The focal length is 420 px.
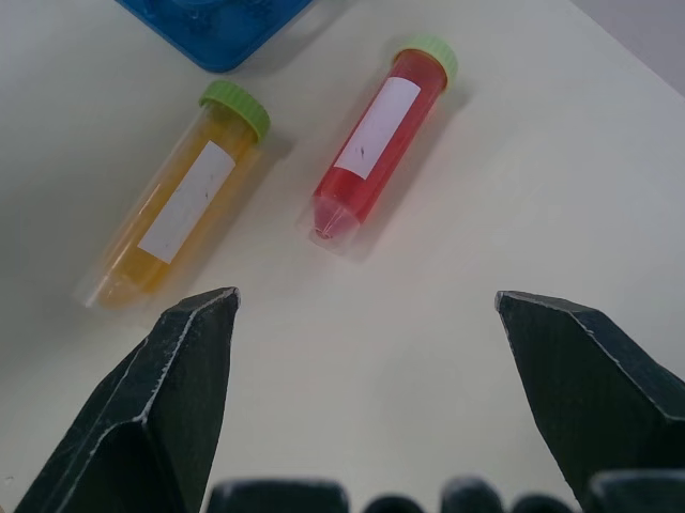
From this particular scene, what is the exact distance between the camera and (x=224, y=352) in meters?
0.091

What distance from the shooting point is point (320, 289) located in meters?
0.208

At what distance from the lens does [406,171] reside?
227 millimetres

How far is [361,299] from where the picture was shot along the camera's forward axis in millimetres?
209

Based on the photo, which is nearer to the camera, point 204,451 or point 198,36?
point 204,451

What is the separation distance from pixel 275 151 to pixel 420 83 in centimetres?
8.2

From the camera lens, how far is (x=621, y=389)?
0.063 m

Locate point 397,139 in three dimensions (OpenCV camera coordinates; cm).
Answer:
(3.0, -5.8, 21.1)

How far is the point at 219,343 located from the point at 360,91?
0.189m

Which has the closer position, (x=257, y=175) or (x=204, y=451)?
(x=204, y=451)

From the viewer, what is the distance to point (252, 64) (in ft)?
0.770

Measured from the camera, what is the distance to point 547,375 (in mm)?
81

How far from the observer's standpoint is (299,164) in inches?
8.77

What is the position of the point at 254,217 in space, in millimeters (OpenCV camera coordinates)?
(-42, -19, 213)

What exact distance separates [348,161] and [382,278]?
0.060 metres

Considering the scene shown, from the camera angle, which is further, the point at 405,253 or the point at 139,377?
the point at 405,253

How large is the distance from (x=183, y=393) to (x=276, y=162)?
17.0 centimetres

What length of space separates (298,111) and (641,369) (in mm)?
205

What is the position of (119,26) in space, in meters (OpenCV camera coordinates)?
(-0.122, -0.129, 0.235)

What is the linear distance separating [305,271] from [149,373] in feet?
0.486

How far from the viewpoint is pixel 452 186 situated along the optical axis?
22.8cm
